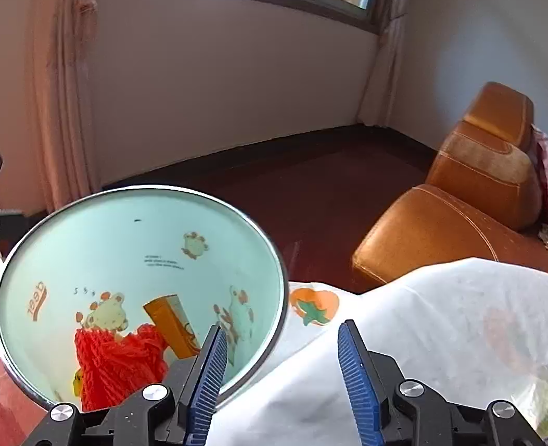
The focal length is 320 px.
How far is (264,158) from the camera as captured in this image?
1.808 meters

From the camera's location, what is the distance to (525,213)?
889 millimetres

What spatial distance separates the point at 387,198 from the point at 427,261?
1.139 m

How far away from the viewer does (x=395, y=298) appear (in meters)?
0.209

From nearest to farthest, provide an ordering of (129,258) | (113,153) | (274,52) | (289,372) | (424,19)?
(289,372) → (129,258) → (113,153) → (274,52) → (424,19)

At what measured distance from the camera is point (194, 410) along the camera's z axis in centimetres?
7.3

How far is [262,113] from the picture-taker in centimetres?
163.4

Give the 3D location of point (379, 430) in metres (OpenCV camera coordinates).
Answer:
(0.026, 0.051, 0.064)

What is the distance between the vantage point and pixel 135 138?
115.5 cm

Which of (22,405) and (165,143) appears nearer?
(22,405)

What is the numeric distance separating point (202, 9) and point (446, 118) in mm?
1969

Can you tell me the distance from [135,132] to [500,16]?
2.542m

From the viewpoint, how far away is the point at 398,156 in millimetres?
2368

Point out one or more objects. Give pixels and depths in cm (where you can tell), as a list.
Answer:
- white cloth (387, 325): 18.3 cm
- red mesh net (116, 368)
- orange wrapper (174, 320): 31.4 cm

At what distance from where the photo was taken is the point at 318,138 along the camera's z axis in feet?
6.942

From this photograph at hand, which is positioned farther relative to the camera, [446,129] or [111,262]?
[446,129]

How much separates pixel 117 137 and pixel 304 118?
117.1 centimetres

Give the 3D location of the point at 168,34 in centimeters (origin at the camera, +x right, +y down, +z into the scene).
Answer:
(-39.0, -71.0, 100.8)
